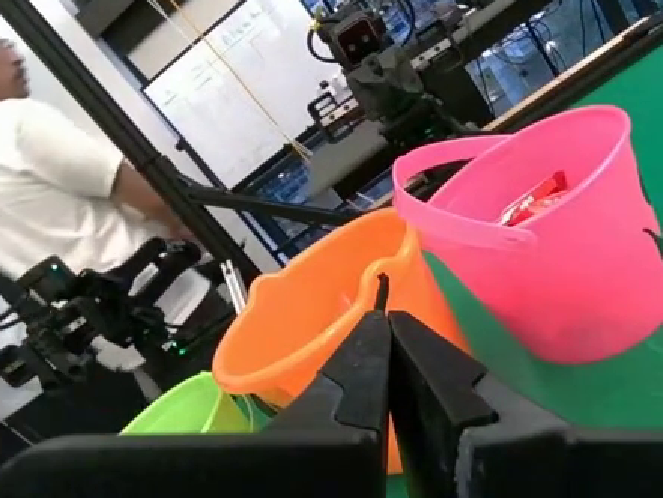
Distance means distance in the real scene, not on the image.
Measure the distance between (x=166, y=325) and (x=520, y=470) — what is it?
0.980m

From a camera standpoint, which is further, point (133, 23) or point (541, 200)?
point (133, 23)

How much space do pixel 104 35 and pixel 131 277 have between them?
10.417ft

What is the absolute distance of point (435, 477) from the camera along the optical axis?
70 millimetres

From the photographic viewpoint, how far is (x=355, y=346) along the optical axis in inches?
3.35

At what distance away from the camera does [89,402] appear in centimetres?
231.1

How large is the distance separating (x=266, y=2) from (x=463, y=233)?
11.578ft

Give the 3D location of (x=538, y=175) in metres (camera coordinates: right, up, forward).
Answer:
(0.155, 0.055, 0.358)

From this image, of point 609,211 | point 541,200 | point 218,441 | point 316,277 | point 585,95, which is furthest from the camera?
point 585,95

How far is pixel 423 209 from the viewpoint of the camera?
27.0cm

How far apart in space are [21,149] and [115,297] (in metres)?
0.409

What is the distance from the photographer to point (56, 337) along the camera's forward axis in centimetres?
86.2

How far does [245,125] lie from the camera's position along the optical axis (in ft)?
11.774

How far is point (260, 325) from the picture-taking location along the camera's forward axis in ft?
1.224

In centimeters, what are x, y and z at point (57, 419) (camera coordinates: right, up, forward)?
(-121.0, -75.2, 218.0)

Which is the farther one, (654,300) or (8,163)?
(8,163)

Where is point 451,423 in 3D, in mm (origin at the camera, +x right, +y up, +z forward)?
(15, -22, 61)

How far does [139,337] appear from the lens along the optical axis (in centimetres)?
92.8

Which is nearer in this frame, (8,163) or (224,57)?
(8,163)

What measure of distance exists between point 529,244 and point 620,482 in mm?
225

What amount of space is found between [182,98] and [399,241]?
353.6cm

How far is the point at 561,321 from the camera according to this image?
0.923 ft

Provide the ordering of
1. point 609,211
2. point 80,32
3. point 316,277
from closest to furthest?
point 609,211 < point 316,277 < point 80,32
